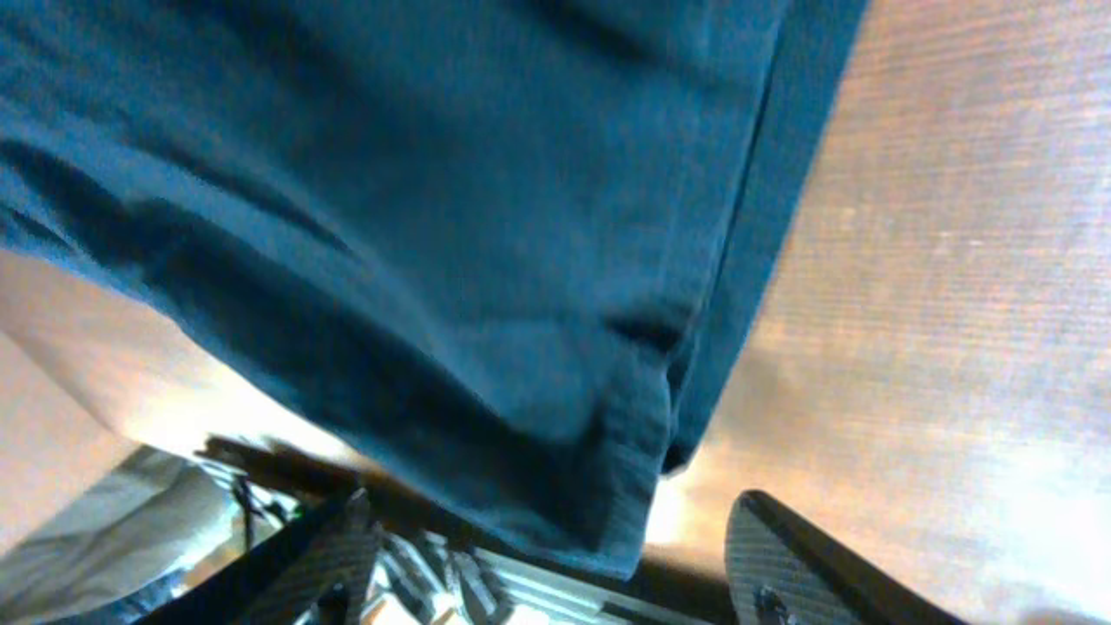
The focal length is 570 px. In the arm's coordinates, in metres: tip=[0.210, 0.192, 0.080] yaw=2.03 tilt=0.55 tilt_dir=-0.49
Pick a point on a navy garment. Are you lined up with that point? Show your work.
Navy garment: at (441, 200)
Going straight down, the gripper lands at: (697, 243)
Gap right in the image: about -0.080 m
Gap up in the image: about -0.004 m
Image right, in the arm's axes = (cos(yaw), sin(yaw)) = (cos(2.03), sin(2.03)) = (-0.443, 0.896)
Image up, in the arm's axes = (-sin(yaw), cos(yaw)) = (-0.896, -0.443)
Move = gap right * image right + gap up * image up = -0.080 * (-0.443, 0.896) + (-0.004) * (-0.896, -0.443) = (0.039, -0.070) m
New position = tip + move = (0.210, 0.192) + (0.039, -0.070) = (0.249, 0.122) m
Length of the move = sqrt(0.039^2 + (-0.070)^2) = 0.080 m
Lined up (within 0.02 m)? 0.080 >= 0.02, so no
